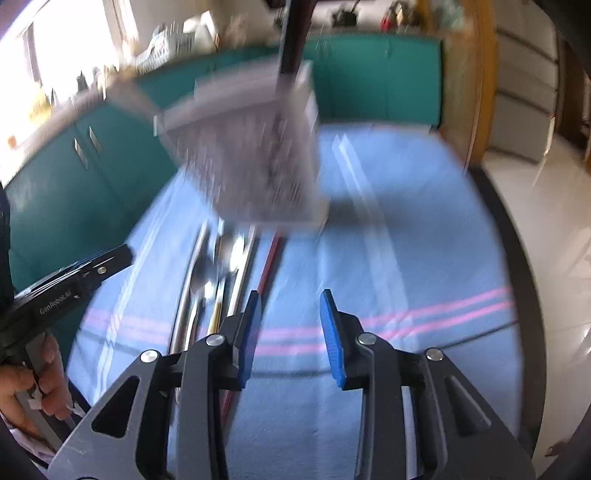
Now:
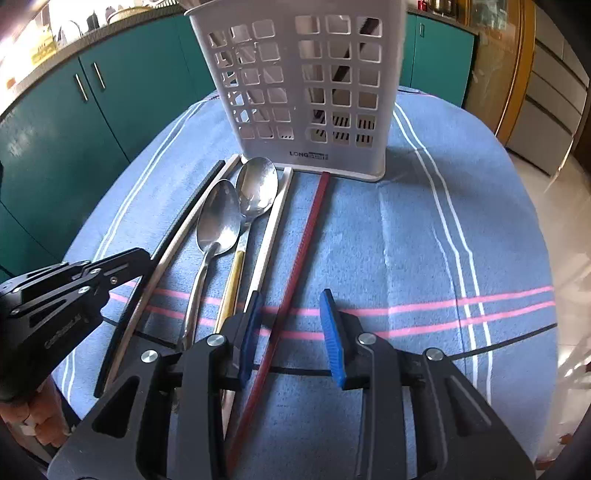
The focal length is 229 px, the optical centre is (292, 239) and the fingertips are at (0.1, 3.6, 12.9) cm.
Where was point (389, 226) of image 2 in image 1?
[326, 265]
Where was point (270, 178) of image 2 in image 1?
[238, 243]
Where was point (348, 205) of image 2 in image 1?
[294, 255]
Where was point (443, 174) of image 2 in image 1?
[383, 209]
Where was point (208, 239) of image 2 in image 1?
[197, 289]
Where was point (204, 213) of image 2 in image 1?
[194, 272]
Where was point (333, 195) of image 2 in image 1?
[284, 248]
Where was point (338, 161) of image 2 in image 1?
[286, 220]
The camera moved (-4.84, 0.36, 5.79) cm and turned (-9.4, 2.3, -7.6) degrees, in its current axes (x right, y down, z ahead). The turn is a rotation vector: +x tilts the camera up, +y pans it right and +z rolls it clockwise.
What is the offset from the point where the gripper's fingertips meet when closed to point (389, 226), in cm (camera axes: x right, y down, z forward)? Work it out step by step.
Match in image 1: (326, 265)
Lens distortion: too large to triangulate
Estimated depth ≈ 15.6 cm
Right of the camera ≈ 7.1 cm
Down from the camera ≈ -1.0 cm
Offset = (right, down, depth) - fingertips = (7.1, -1.0, 15.6) - (0.1, 3.6, 12.9) = (7.0, -4.6, 2.7) cm
Is that point where the fingertips would close? no
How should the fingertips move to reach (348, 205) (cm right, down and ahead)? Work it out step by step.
Match in image 1: (294, 255)
Lens distortion: small
Corrected for the turn = (294, 255) rotated by (9.4, -2.3, 7.6) degrees = (285, 217)
Shift in x = 285 - 348 = -63 px
Pixels from centre = 285 - 292 = -7 px
Depth = (focal length · move right - pixels from centre · move ahead) / shift = (229 · (-4.84) - (-7) · 5.79) / (-63) = (-1108.36 - (-40.53)) / (-63) = -1067.83 / (-63) = 16.9 cm
Right of the camera ≈ 4.3 cm
Down from the camera ≈ -2.6 cm
Offset = (right, down, depth) - fingertips = (4.3, -2.6, 16.9) - (0.1, 3.6, 12.9) = (4.2, -6.2, 4.0) cm
Is that point where the fingertips would close? no
